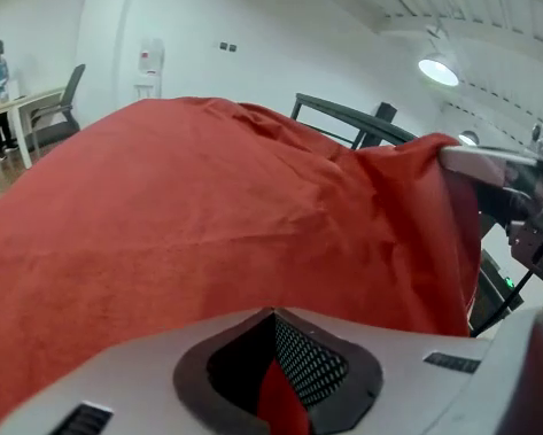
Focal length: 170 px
[request] What is the distance between the camera and the surface at [208, 74] (feet)? Reply in plain English.
[reply] Somewhere near 6.0 feet.
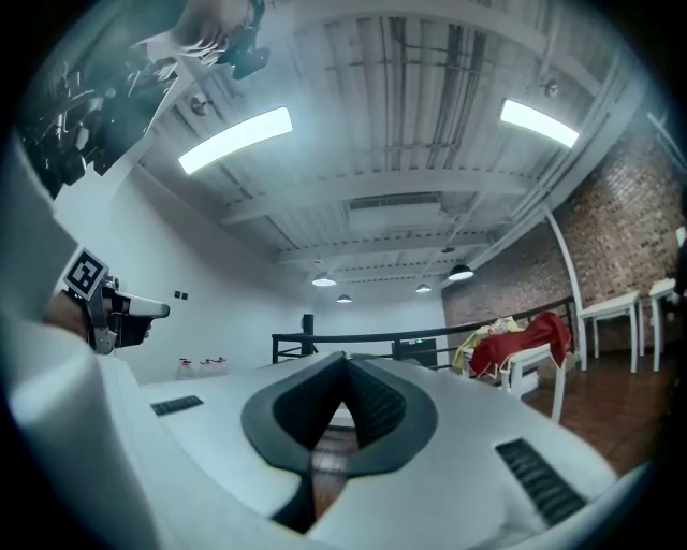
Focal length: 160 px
[request] What is the distance between the camera and the surface at [302, 295] (feet)? Reply in plain English.
[reply] Somewhere near 18.6 feet.
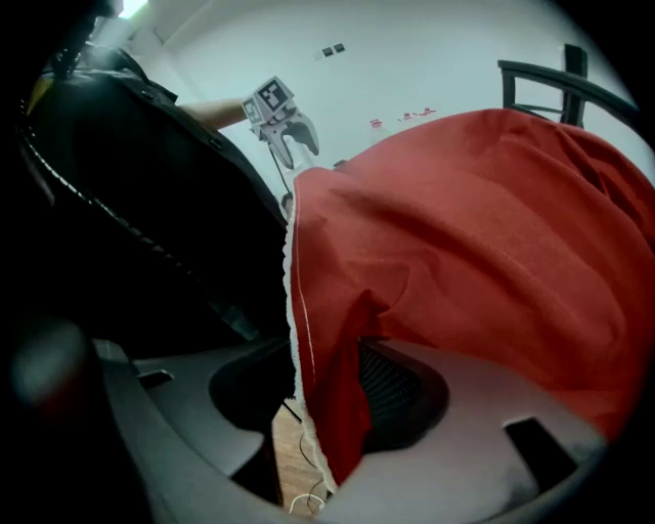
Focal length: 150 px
[request] What is the distance between the camera and the surface at [302, 151] (feet)? Reply in plain English.
[reply] Somewhere near 5.0 feet.
